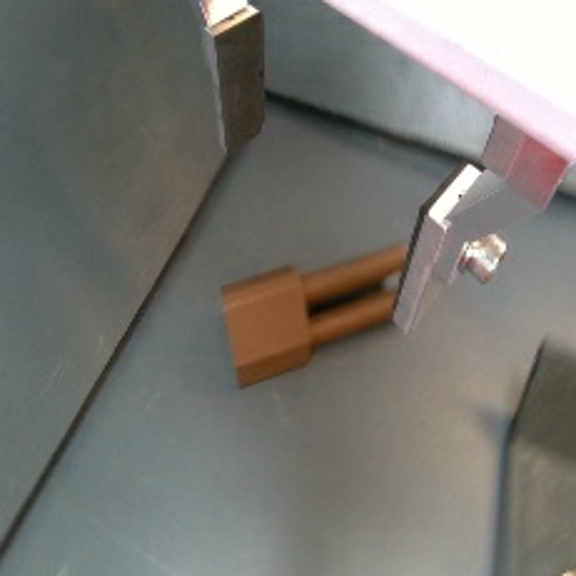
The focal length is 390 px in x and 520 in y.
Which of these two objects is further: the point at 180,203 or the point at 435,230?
the point at 180,203

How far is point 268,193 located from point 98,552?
0.185 meters

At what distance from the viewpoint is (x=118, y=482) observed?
0.191 metres

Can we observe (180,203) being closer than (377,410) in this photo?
No

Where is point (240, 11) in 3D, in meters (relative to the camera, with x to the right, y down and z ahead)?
(-0.015, -0.066, 0.124)

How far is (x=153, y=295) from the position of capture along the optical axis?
0.238 meters

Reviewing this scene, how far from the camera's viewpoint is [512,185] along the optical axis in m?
0.092

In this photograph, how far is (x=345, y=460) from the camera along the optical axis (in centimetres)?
19.5

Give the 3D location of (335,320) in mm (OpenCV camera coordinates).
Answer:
(26, 13, 213)

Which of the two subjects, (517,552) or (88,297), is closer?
(517,552)

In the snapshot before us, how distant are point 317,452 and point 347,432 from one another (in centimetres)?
1.7

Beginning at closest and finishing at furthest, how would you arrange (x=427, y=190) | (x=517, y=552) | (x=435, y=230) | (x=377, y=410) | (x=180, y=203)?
(x=435, y=230) < (x=517, y=552) < (x=377, y=410) < (x=180, y=203) < (x=427, y=190)

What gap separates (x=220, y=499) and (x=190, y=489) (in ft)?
0.050

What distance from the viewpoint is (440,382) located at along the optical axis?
21.2 cm

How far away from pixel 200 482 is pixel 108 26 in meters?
0.199

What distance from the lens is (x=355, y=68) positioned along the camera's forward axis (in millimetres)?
291

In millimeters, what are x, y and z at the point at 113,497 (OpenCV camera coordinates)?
(-84, 76, 188)

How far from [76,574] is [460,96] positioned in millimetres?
310

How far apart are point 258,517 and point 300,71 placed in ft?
0.791

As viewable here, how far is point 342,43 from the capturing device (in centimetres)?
29.1

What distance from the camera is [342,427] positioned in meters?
0.202

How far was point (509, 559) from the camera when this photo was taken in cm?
16.9

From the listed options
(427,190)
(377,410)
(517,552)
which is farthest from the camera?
(427,190)
